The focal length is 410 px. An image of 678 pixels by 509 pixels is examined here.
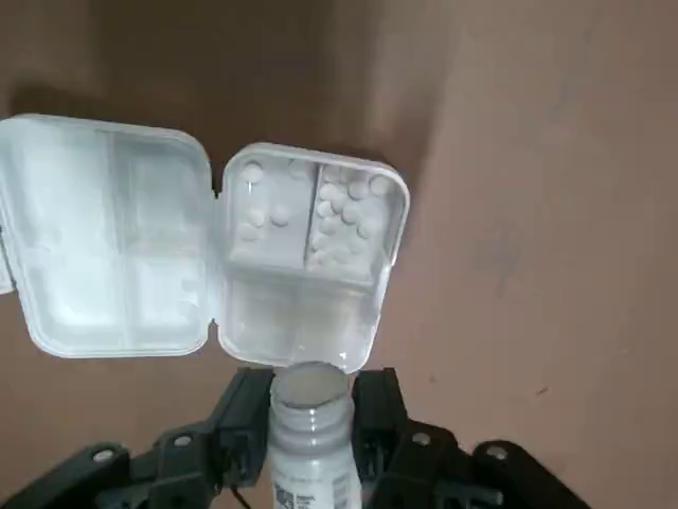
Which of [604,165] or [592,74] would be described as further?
[604,165]

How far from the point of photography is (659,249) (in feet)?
0.704

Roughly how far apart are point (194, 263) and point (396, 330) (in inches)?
4.47

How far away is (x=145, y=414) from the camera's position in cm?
24.8

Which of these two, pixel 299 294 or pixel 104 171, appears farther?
pixel 299 294

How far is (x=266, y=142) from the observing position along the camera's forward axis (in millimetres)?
169

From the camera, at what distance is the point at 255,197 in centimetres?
16.7

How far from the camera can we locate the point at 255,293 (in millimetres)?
189

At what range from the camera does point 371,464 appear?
0.113 metres

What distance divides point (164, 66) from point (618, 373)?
0.308 m

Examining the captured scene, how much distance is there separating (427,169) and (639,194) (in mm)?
107

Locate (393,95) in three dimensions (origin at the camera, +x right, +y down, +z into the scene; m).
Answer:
(0.021, -0.065, 0.164)

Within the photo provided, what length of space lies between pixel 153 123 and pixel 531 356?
23.9 centimetres

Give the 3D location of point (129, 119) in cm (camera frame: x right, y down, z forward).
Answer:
(-8.4, -5.5, 16.0)

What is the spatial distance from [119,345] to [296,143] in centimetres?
12.7

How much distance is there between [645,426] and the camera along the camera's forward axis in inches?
11.72

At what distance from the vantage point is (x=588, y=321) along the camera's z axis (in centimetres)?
23.8

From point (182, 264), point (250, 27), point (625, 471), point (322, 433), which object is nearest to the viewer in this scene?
point (322, 433)

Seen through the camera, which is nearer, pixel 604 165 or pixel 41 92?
pixel 41 92

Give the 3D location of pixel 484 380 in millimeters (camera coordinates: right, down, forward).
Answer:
(90, 76, 257)

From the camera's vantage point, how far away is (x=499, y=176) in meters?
0.186

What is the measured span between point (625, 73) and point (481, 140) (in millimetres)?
62

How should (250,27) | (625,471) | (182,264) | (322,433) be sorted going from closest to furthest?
1. (322,433)
2. (250,27)
3. (182,264)
4. (625,471)
